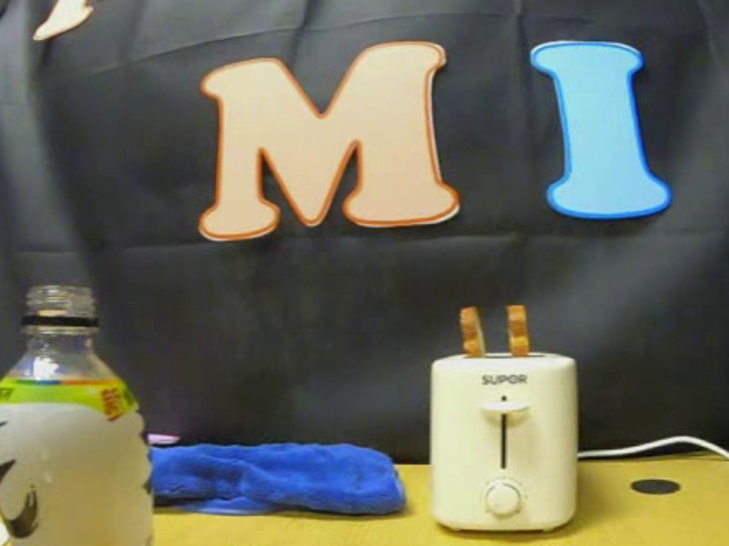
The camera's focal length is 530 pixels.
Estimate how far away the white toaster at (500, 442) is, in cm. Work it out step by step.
Real size ≈ 13.5 cm
Edges: (430, 442), (577, 442)
Apparent size = 577 - 430 = 147 px
Depth = focal length × real size / apparent size = 530 × 13.5 / 147 = 48.7 cm
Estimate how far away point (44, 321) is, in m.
0.167
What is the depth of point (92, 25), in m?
0.881
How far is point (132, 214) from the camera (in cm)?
86.6
